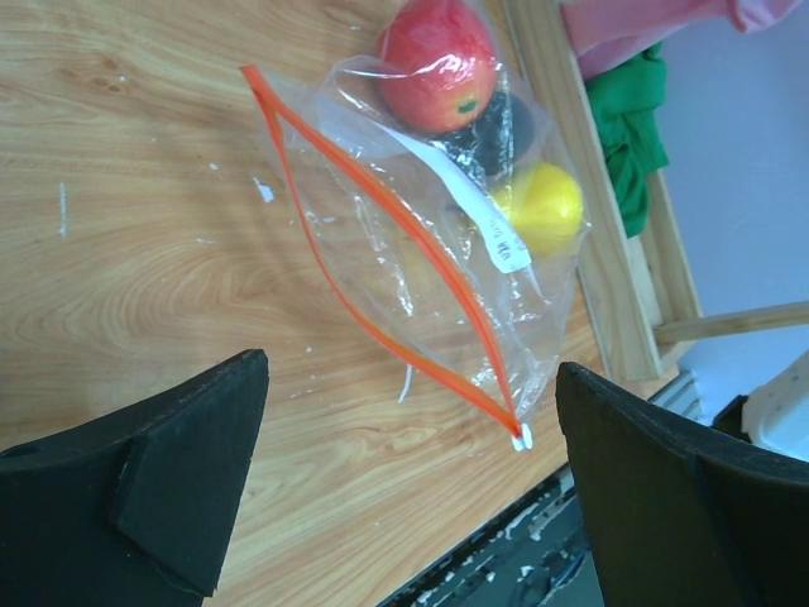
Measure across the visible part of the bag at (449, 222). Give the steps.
Actual size ~ 23.3 cm
Opposite edges: (375, 57), (533, 410)
Apparent size = sqrt((533 - 375)**2 + (410 - 57)**2) = 387 px
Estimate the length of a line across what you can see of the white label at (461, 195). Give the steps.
Actual size ~ 8.8 cm
Opposite edges: (415, 139), (523, 269)
Apparent size = sqrt((523 - 415)**2 + (269 - 139)**2) = 169 px
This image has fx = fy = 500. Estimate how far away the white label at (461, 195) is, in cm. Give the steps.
Distance from the camera = focal length * actual size / apparent size = 500 * 8.8 / 169 = 26.0 cm
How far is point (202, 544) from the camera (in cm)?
10.7
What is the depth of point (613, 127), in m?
0.55
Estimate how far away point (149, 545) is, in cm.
8.5
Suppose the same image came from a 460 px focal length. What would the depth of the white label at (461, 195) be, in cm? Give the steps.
Distance from the camera = focal length * actual size / apparent size = 460 * 8.8 / 169 = 24.0 cm
